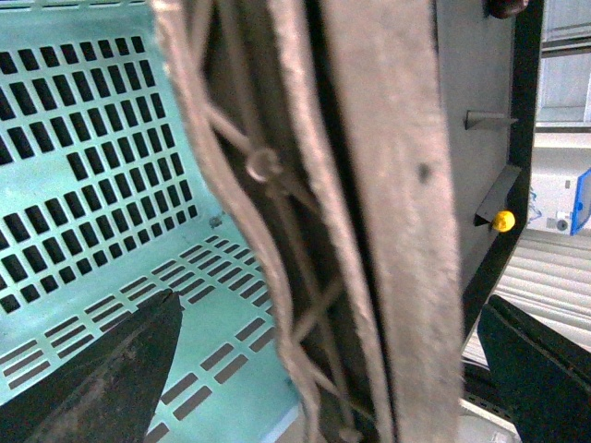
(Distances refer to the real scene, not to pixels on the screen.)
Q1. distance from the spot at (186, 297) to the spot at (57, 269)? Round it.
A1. I'd say 4 inches.

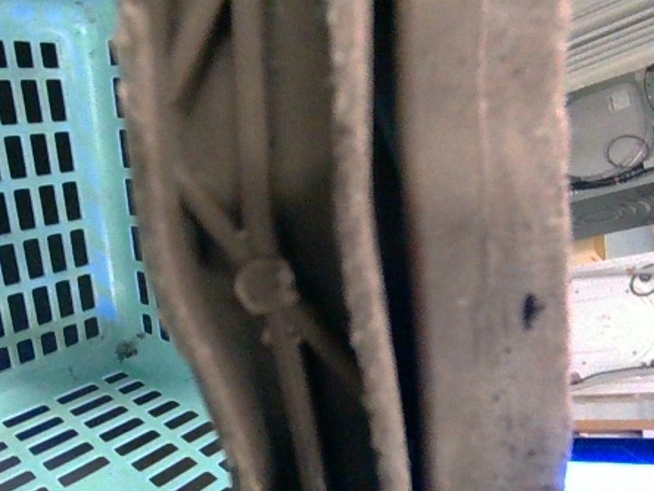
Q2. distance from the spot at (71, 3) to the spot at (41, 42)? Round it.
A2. I'd say 1 inch.

